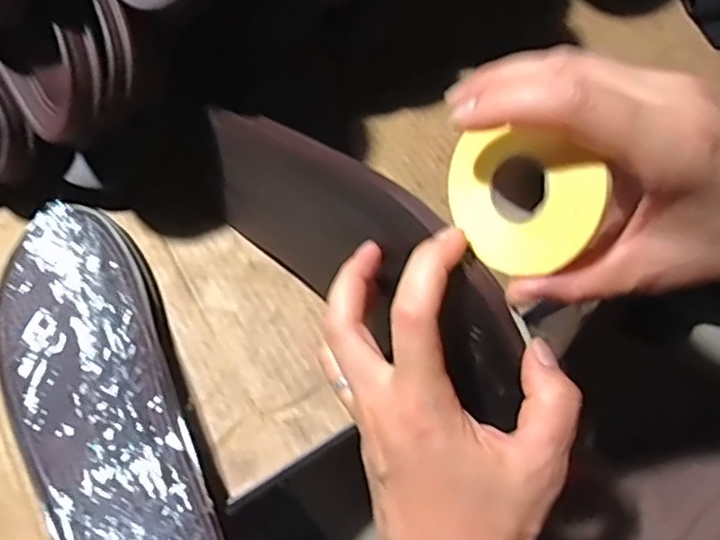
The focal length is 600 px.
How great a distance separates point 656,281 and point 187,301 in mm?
284

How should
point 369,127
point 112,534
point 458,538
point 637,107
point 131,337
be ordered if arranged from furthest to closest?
point 369,127
point 131,337
point 112,534
point 458,538
point 637,107

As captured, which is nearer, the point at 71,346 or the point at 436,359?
the point at 436,359

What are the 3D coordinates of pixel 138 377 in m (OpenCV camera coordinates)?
(-0.130, 0.063, 0.353)

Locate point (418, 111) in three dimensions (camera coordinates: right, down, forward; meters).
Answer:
(0.043, -0.119, 0.449)

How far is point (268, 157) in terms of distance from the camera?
34.7 cm

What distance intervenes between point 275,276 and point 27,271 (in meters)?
0.16

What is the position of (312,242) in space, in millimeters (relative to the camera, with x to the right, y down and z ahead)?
(-27, -16, 346)

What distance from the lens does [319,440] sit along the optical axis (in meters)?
0.36

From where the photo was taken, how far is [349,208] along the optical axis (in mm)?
308

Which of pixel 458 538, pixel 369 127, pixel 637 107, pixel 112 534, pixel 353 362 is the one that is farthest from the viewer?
pixel 369 127

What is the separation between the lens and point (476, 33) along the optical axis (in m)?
0.46

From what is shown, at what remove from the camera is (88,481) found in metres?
0.33

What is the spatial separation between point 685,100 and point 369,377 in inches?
6.29

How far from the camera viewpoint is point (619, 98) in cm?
20.8

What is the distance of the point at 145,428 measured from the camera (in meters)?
0.34

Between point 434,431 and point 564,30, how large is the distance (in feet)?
1.23

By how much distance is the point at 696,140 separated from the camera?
0.20m

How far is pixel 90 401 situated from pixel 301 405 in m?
0.12

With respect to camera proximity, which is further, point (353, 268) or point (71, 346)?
point (71, 346)

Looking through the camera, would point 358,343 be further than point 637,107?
Yes

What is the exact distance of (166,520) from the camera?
320mm

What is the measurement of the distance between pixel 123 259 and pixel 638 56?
1.372 feet
